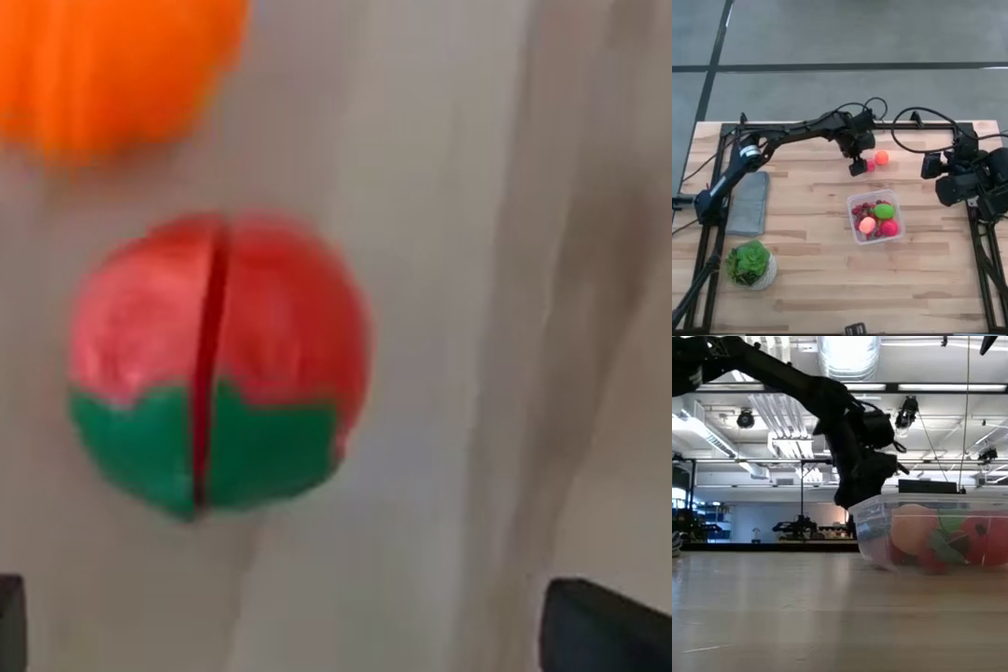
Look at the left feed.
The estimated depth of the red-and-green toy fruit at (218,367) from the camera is 12.3 cm.
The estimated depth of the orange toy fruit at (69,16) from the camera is 12.6 cm.
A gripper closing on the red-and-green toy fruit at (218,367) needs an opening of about 4.1 cm.
